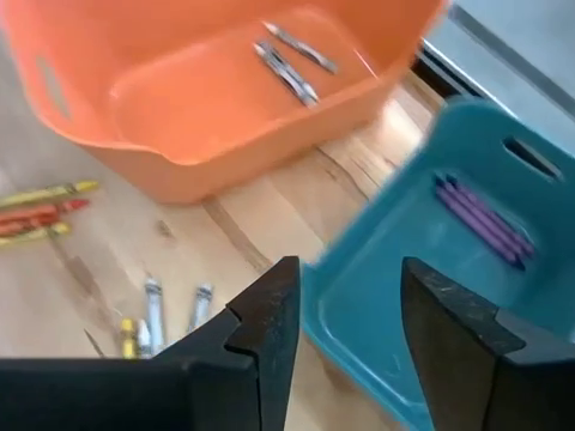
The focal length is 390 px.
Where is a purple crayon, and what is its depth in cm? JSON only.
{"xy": [449, 199], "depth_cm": 32.1}
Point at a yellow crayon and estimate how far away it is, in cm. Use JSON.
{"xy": [61, 190], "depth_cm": 31.0}
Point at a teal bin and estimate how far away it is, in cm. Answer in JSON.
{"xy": [545, 192], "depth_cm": 28.7}
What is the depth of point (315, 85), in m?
0.36
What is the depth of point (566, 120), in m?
1.44
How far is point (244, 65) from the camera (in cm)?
37.2
